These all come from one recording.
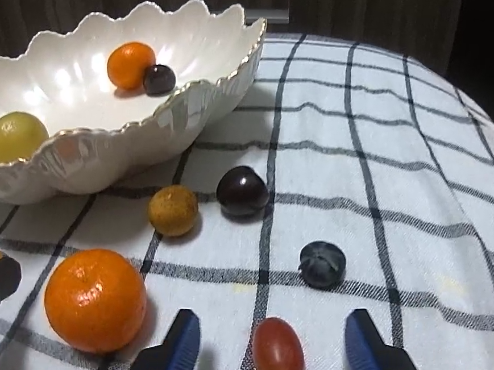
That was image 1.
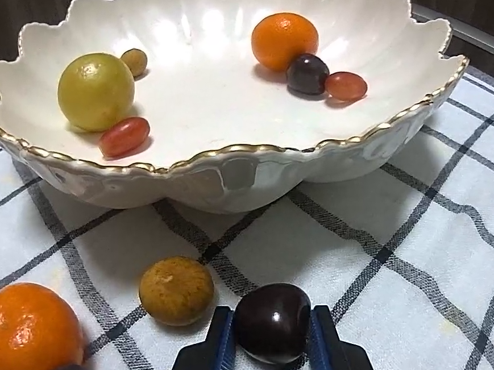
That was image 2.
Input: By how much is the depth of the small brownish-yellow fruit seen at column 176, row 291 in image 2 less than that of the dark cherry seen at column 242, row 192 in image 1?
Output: 6.1 cm
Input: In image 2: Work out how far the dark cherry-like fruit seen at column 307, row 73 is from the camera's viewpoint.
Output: 20.4 cm
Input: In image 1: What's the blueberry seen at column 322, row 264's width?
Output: 2.1 cm
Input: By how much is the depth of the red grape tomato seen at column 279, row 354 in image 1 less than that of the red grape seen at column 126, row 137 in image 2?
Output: 5.1 cm
